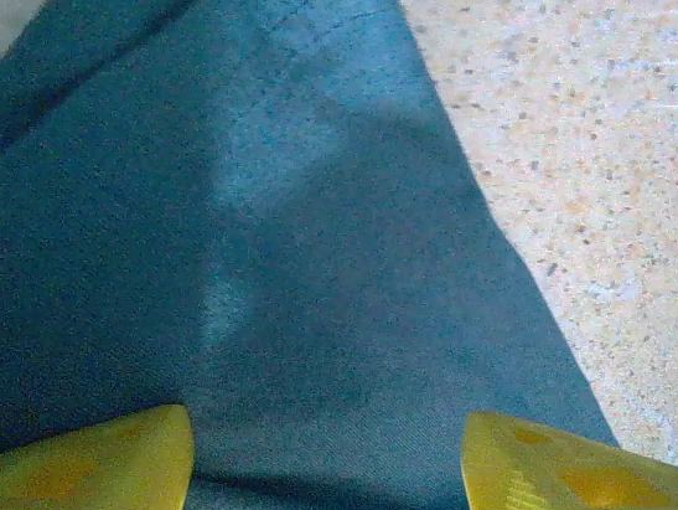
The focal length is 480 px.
Q1. Camera-wise, the point at 305,78 or the point at 22,312, which is closer?
A1. point at 22,312

Q2. In this picture, how far from the camera is the point at 114,418? [m]
A2. 0.08

Q3. What's the 3D distance the point at 306,209 to the point at 369,375? [m]
A3. 0.05

Q4. Is the point at 369,375 at a shallower depth than the point at 253,148?
A4. no

Q5. Next, the distance between the point at 170,433 and the point at 22,312. [m]
A5. 0.03

Q6. The point at 170,433 is how far from the camera? [m]
A6. 0.08

